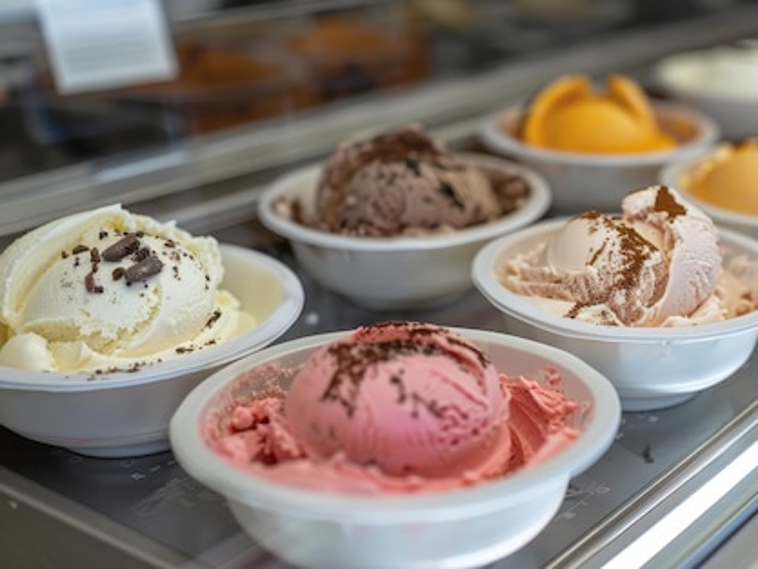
Guess how far the vanilla ice cream scoop near (628, 262) is from the lens. Use a full sentence. -> Measured from the camera, the vanilla ice cream scoop near (628, 262) is 56.9 cm away.
Check whether the distance from the camera to the orange sorbet scoop near (593, 119) is below 40 cm. True or false? -> false
Kindly provide the distance between the vanilla ice cream scoop near (628, 262) and the white plastic bowl near (638, 348). Use a full sentence. -> Measured point to point, the vanilla ice cream scoop near (628, 262) and the white plastic bowl near (638, 348) are 3.4 cm apart.
